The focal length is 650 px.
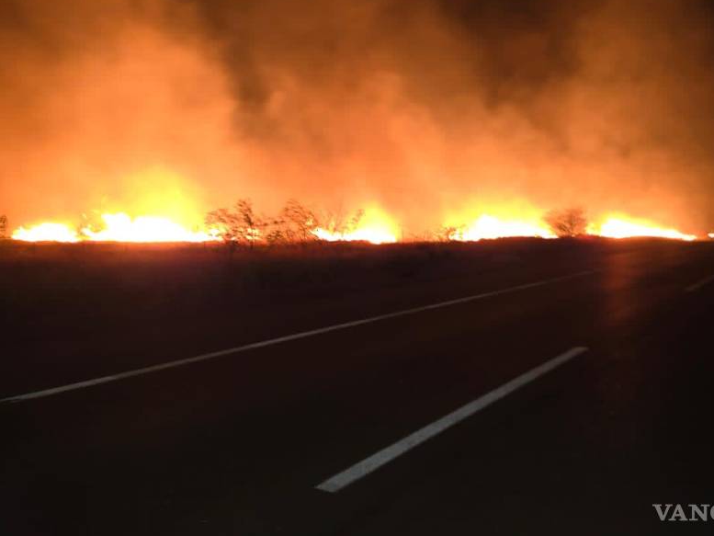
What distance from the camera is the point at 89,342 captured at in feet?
25.7

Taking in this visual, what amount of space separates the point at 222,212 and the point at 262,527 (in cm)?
1645

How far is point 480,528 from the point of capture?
126 inches

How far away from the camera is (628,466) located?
3990 millimetres

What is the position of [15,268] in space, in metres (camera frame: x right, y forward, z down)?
(-6.49, 12.36, 0.00)

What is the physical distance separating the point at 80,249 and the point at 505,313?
1112 centimetres

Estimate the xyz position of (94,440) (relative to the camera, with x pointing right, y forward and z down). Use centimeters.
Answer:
(-178, 442, 117)

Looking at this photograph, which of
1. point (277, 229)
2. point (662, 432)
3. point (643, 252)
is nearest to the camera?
point (662, 432)

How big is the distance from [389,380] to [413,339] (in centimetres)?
205

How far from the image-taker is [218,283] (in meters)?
13.1

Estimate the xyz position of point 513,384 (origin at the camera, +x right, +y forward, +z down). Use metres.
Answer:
(1.42, 5.88, 1.06)

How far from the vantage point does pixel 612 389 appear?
18.9ft

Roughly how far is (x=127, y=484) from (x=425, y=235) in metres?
25.5

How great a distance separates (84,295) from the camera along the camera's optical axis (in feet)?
36.2

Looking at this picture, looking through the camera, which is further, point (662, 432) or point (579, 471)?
point (662, 432)

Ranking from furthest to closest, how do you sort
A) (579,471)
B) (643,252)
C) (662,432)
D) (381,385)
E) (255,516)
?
(643,252)
(381,385)
(662,432)
(579,471)
(255,516)

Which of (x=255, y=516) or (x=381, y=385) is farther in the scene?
(x=381, y=385)

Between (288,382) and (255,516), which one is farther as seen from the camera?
(288,382)

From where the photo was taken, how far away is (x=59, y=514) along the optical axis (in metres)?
3.34

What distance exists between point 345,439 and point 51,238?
1707cm

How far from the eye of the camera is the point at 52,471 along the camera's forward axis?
3.90m

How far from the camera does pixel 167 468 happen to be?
393 centimetres

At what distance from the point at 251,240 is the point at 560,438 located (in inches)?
610
